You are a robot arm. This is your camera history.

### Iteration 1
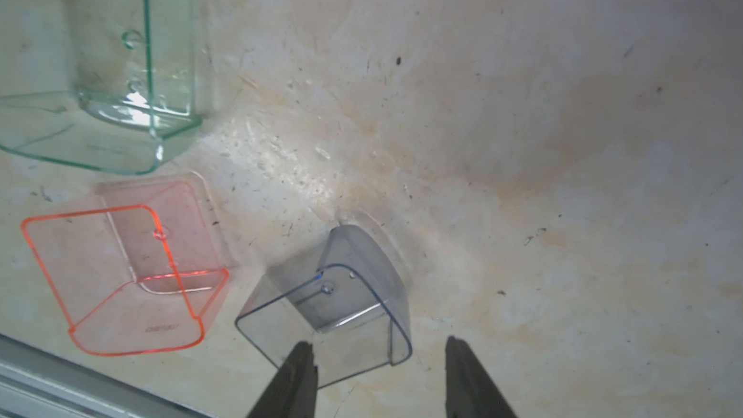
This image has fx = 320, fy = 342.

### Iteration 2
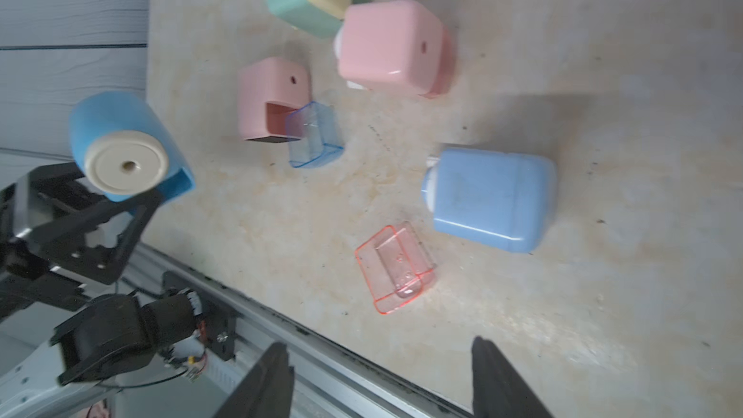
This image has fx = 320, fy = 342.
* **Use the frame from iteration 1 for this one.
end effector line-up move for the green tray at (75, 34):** 11.2 centimetres to the left, then 7.6 centimetres up
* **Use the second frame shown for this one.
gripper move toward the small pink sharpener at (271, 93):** 11.6 centimetres to the left, then 0.3 centimetres up, then 25.9 centimetres forward
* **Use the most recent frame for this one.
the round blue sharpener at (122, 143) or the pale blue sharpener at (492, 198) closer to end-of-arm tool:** the pale blue sharpener
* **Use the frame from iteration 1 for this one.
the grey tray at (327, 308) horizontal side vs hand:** left
